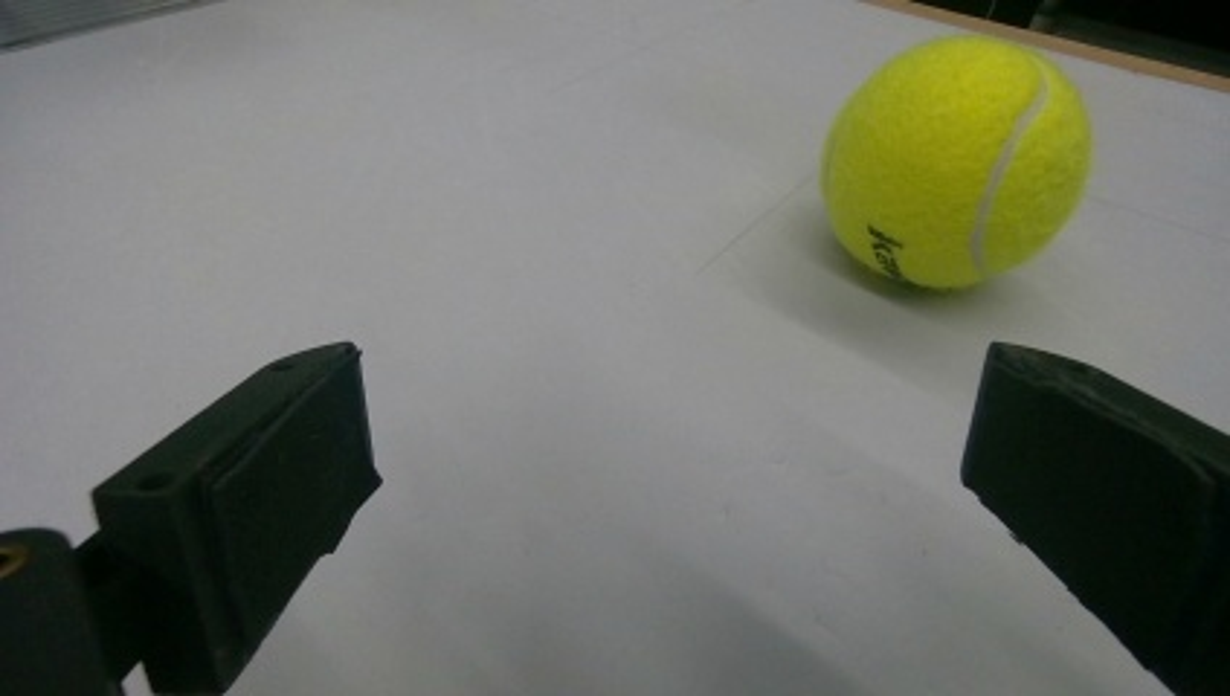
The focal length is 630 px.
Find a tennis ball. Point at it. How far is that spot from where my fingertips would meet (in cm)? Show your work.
Where the fingertips would meet: pixel (663, 384), depth ≈ 11.2 cm
Tennis ball: pixel (958, 146), depth ≈ 14.6 cm
Forward = object depth - fingertip depth = 14.6 - 11.2 = 3.4 cm
Right of the fingertips ≈ 7.1 cm
Down from the fingertips ≈ -5.3 cm
Distance = √(forward² + right² + down²) = √(3.4² + 7.1² + (-5.3)²) = 9.5 cm
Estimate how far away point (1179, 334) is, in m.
0.18
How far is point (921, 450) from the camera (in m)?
0.15
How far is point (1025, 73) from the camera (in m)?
0.15
